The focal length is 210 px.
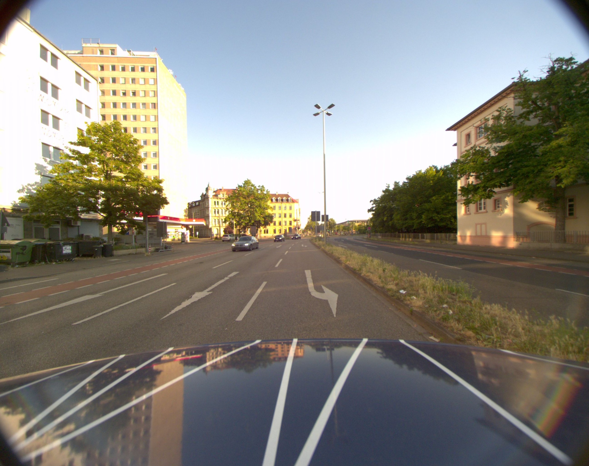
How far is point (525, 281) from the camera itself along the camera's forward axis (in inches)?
265

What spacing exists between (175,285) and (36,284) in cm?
637

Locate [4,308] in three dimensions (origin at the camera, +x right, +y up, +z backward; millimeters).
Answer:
(-7504, -1880, -5337)

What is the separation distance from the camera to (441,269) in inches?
355

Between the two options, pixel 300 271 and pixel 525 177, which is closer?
pixel 300 271

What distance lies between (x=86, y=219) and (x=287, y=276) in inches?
908

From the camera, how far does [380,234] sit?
53.3 m

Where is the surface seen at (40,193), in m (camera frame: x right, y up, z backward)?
(-19.24, 3.11, -15.59)

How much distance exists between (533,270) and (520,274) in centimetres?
174

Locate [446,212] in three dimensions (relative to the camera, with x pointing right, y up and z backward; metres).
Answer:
(19.44, 2.93, -26.72)

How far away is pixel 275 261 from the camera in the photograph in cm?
1250

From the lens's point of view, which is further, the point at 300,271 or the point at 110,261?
the point at 110,261

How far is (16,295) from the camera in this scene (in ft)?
22.2

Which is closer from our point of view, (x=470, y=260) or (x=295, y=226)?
(x=470, y=260)

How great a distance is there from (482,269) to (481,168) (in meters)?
9.79

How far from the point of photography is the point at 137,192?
17.3 meters

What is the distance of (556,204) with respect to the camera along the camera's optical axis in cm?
1456

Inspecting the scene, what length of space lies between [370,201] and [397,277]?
145 ft

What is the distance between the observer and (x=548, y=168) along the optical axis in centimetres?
1176

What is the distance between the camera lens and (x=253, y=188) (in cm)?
5807

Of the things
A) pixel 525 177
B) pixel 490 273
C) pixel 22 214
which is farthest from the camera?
pixel 22 214

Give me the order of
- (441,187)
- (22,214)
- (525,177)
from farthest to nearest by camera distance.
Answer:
(441,187) → (22,214) → (525,177)

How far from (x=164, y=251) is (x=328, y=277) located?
20.6m
